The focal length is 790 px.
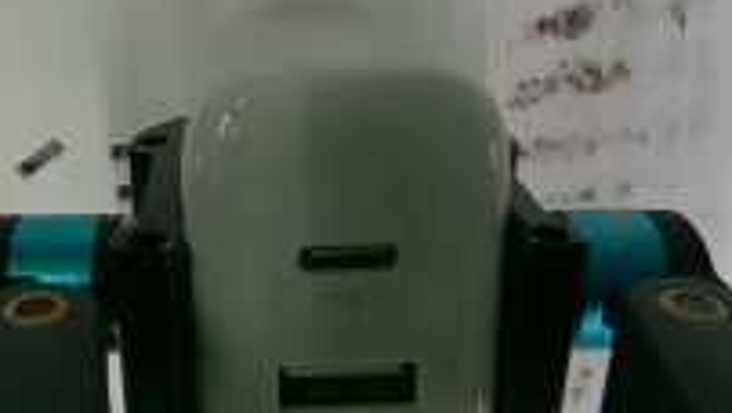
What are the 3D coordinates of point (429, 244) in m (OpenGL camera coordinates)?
(0.006, -0.004, -0.082)

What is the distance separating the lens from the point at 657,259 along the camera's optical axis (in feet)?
0.31

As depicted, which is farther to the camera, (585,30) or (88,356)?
(585,30)

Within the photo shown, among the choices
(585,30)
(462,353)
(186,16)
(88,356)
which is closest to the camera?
(88,356)

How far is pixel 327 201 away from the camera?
0.258 ft

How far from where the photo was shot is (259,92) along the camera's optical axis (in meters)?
0.08

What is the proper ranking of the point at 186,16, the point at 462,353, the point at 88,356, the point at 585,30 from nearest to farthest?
the point at 88,356
the point at 462,353
the point at 186,16
the point at 585,30

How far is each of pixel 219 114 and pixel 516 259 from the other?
0.04 metres

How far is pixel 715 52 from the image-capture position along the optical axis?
157mm

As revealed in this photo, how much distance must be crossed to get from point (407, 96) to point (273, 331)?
0.03 meters

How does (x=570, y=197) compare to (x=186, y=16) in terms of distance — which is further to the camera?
(x=570, y=197)

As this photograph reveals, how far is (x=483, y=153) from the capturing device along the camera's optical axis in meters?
0.08

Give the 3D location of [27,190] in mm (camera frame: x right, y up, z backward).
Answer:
(-51, 2, -111)

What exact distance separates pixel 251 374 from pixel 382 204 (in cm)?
2.3

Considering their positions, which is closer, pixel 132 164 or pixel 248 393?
pixel 248 393

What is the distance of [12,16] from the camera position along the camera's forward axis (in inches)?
4.05

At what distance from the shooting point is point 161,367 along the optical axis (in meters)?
0.08

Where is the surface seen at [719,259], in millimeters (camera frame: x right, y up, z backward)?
(70, -10, -173)

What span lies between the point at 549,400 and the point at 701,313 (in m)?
0.02

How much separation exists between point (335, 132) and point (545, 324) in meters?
0.03

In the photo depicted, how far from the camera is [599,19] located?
5.91 inches

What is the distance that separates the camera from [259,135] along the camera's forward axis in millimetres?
76

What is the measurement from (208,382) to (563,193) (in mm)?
97
